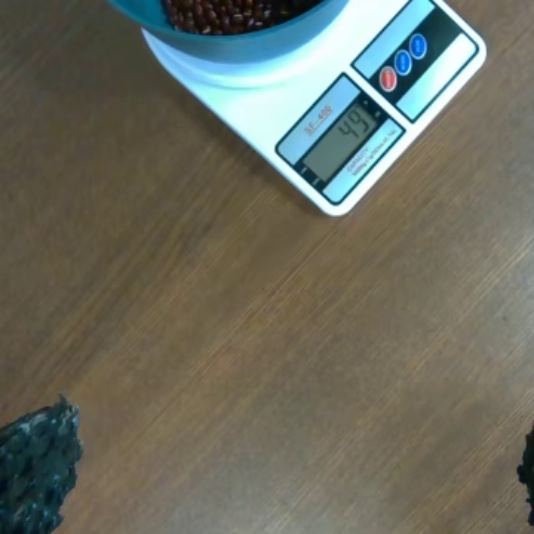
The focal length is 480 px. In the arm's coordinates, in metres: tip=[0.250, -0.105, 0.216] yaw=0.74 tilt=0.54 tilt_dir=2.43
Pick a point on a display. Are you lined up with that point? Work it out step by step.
Display: at (353, 131)
Where the gripper would land: (331, 346)
Error right in the image ~ 0.014 m
Error up in the image ~ 0.139 m
Image right, in the arm's axes = (cos(yaw), sin(yaw)) = (cos(0.74), sin(0.74)) = (0.738, 0.674)
Image up, in the arm's axes = (-sin(yaw), cos(yaw)) = (-0.674, 0.738)
Move = error right * image right + error up * image up = 0.014 * (0.738, 0.674) + 0.139 * (-0.674, 0.738) = (-0.083, 0.112) m
Goal = tip + move = (0.250, -0.105) + (-0.083, 0.112) = (0.167, 0.007) m
Distance to move = sqrt((-0.083)**2 + 0.112**2) = 0.139 m
Lined up (within 0.02 m)? 0.139 >= 0.02, so no
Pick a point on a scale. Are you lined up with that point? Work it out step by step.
Scale: at (330, 106)
Where the gripper would land: (331, 346)
Error right in the image ~ -0.001 m
Error up in the image ~ 0.155 m
Image right, in the arm's axes = (cos(yaw), sin(yaw)) = (cos(0.74), sin(0.74)) = (0.738, 0.674)
Image up, in the arm's axes = (-sin(yaw), cos(yaw)) = (-0.674, 0.738)
Move = error right * image right + error up * image up = -0.001 * (0.738, 0.674) + 0.155 * (-0.674, 0.738) = (-0.105, 0.114) m
Goal = tip + move = (0.250, -0.105) + (-0.105, 0.114) = (0.145, 0.009) m
Distance to move = sqrt((-0.105)**2 + 0.114**2) = 0.155 m
Lined up (within 0.02 m)? 0.155 >= 0.02, so no
